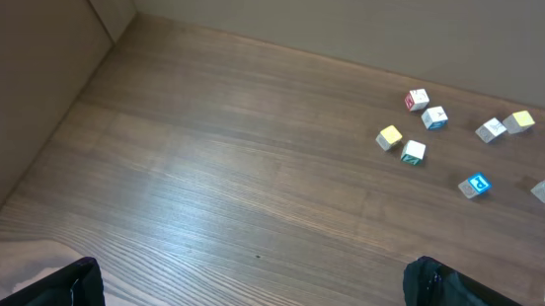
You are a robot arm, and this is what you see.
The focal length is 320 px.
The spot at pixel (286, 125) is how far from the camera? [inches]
I'd estimate 25.5 in.
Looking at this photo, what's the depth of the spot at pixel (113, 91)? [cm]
Around 68.9 cm.
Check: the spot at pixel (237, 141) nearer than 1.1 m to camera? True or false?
True
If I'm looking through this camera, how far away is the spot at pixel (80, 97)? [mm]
Close to 682 mm.
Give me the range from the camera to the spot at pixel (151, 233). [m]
0.547 m or so.
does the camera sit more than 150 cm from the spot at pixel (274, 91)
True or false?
False
